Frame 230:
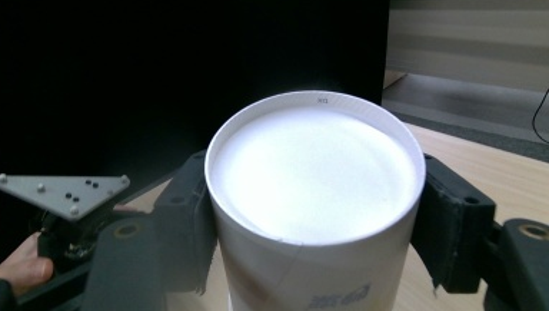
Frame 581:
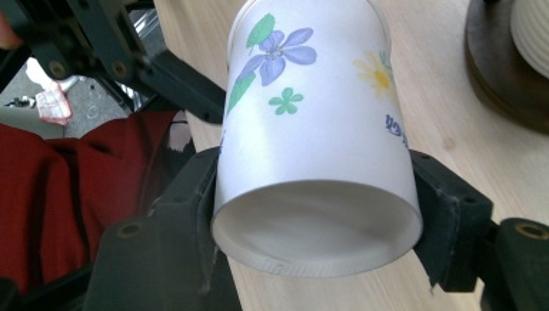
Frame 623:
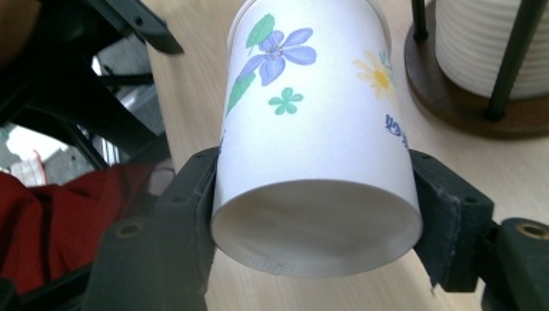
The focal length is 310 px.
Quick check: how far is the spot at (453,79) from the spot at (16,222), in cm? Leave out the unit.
39.3
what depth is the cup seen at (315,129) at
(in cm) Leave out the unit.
6.1
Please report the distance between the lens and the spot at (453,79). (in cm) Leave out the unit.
16.2
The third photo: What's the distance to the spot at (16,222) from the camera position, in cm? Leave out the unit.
30.9
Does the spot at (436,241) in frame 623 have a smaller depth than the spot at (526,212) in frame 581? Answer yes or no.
yes
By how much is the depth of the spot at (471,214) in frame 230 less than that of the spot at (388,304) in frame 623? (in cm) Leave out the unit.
8.6
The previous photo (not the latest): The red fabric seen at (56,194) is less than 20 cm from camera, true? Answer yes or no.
no
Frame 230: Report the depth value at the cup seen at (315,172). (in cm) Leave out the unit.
8.2
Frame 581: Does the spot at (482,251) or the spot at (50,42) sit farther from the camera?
spot at (50,42)
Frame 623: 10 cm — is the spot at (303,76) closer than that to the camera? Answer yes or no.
yes
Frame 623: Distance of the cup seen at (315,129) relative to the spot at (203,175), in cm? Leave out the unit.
2.8
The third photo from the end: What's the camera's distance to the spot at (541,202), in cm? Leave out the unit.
37.1
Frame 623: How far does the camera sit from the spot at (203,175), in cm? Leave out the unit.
7.1
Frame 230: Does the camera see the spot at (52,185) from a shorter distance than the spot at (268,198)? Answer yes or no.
no
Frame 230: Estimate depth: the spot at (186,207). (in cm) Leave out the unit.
7.1
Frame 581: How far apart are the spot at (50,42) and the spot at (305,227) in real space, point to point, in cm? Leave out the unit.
10.8
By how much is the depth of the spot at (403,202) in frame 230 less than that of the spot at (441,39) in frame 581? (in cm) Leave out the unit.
8.4
